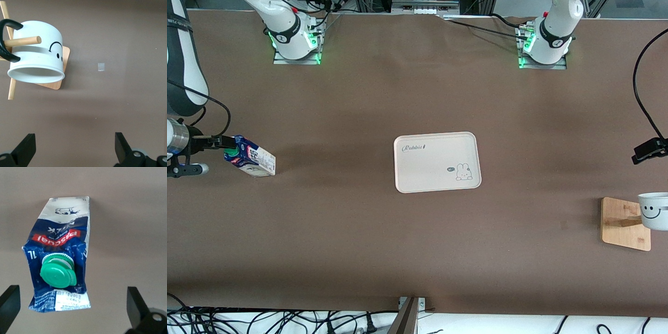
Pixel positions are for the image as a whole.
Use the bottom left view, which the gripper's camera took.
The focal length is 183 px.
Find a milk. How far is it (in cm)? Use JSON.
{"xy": [60, 261], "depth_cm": 16.2}
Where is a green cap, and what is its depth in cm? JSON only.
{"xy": [58, 271], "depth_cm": 16.2}
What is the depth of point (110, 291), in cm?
42.6
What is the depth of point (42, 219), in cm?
23.7
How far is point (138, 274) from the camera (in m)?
0.408
